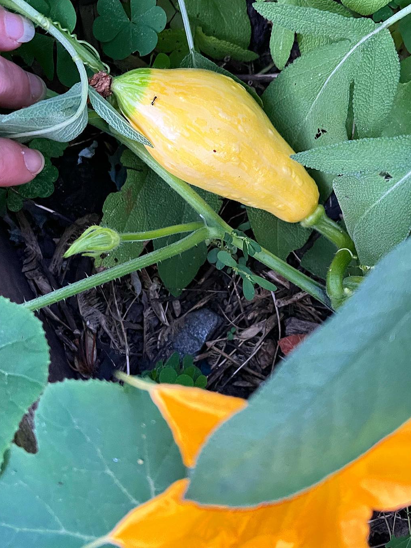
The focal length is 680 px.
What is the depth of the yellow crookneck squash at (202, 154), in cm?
20.6
